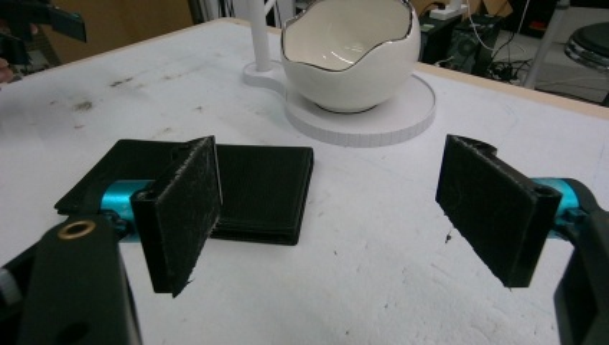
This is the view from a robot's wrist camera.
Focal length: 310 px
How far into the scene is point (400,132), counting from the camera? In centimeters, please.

29.4 centimeters or so.

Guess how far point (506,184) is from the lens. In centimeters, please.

7.9 centimeters from the camera.

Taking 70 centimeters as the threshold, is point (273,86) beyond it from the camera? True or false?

False

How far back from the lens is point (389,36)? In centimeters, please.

Approximately 31.7 centimeters.

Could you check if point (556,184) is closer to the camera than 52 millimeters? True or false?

False

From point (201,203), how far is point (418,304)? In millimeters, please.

~147 millimeters

